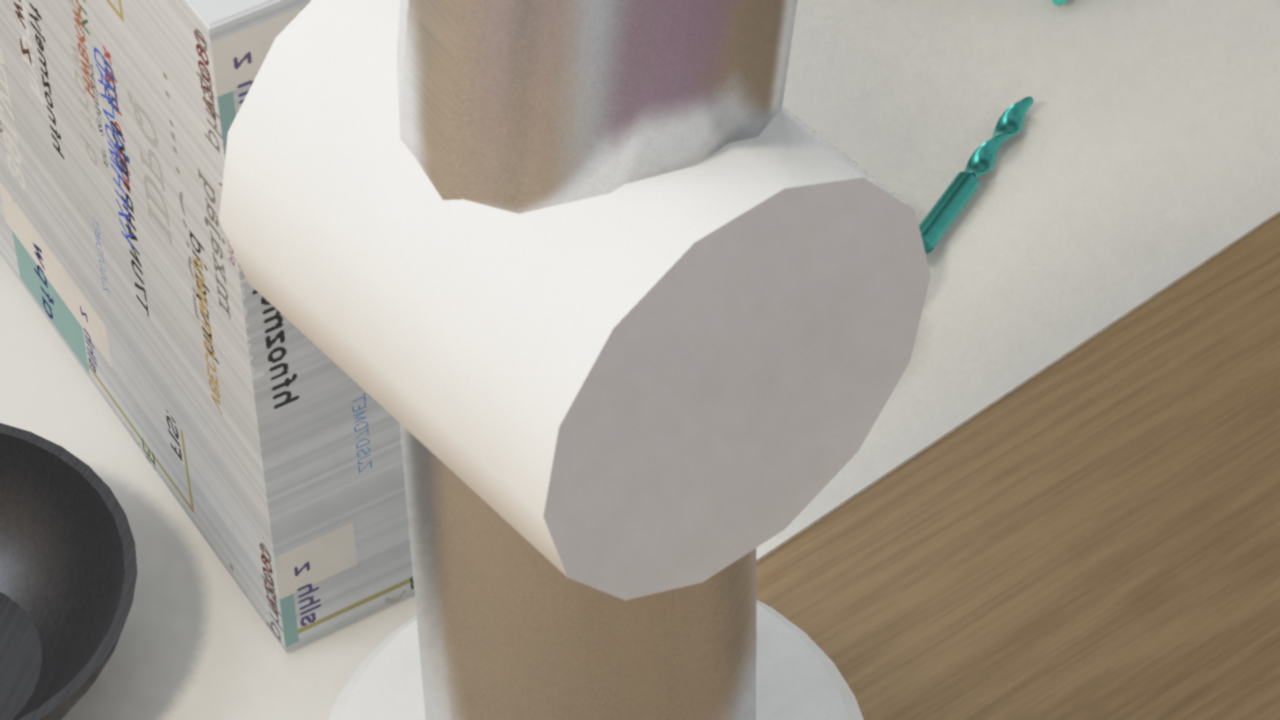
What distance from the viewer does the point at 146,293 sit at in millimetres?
1004

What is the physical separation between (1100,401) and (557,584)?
0.874 ft

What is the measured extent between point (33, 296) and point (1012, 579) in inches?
10.82

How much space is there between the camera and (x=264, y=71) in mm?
824

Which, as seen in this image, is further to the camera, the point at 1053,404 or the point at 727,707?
the point at 1053,404

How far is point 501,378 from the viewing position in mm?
781

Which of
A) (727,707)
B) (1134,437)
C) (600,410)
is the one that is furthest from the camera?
(1134,437)

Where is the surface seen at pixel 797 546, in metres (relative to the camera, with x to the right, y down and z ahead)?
(0.040, 0.047, 1.045)

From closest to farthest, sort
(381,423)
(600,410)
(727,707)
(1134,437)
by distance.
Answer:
(600,410), (727,707), (381,423), (1134,437)

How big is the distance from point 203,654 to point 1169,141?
1.024 feet

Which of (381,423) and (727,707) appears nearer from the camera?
(727,707)

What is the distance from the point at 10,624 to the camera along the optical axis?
3.363 ft

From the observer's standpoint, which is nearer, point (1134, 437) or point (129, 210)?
point (129, 210)

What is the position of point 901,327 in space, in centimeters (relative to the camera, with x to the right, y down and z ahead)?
(5.2, -0.7, 83.0)

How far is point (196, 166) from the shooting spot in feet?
3.029

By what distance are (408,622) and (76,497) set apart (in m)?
0.096

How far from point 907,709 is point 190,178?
0.222 metres

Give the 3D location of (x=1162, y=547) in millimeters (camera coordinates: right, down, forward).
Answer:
(132, 47, 1043)

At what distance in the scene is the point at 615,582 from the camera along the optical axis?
0.814m

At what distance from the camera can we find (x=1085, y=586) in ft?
3.392

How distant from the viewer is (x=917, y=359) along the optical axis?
108.9 cm

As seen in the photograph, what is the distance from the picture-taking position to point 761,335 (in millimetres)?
798
